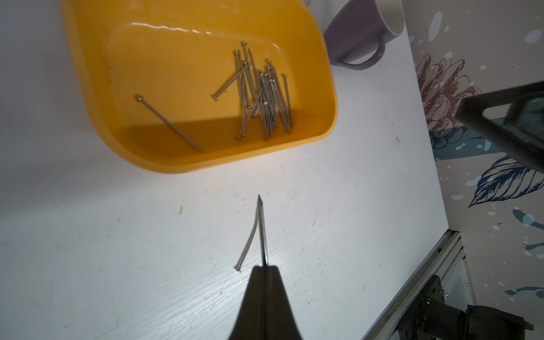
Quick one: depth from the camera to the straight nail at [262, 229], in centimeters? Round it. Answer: 24 centimeters
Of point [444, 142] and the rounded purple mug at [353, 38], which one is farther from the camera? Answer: point [444, 142]
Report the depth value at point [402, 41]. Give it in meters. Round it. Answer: 0.52 meters
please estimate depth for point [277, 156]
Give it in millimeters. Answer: 268 millimeters
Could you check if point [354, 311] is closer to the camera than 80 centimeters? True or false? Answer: true
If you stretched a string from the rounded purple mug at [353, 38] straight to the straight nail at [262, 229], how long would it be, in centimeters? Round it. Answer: 30 centimeters
